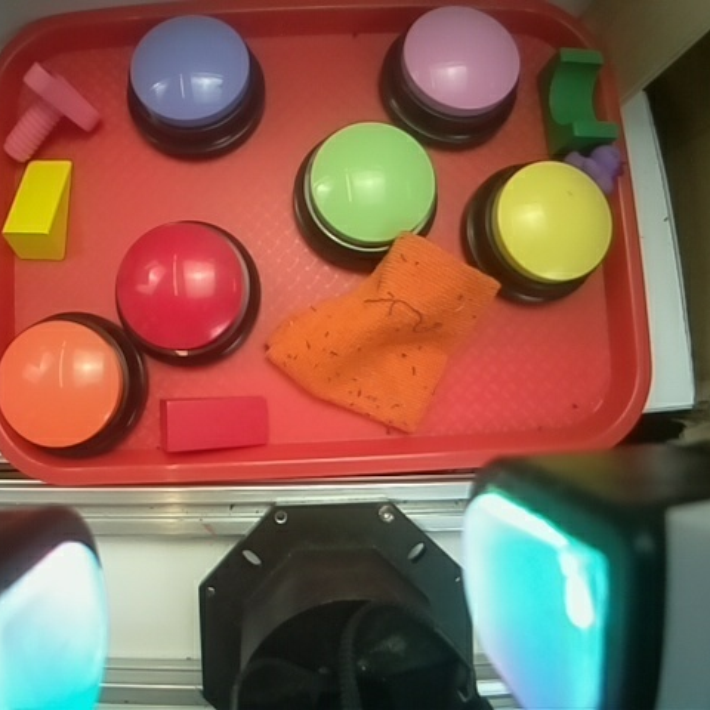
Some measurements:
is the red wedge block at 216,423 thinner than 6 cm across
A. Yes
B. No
A.
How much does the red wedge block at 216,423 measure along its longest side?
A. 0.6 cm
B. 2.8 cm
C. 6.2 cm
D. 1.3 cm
C.
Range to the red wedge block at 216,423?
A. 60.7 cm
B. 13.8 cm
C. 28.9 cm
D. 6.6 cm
C.
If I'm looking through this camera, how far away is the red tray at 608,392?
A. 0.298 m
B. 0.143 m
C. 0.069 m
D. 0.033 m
A.
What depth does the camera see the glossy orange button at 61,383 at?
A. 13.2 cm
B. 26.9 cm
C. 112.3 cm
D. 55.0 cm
B.
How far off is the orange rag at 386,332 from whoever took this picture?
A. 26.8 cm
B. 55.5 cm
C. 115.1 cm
A.
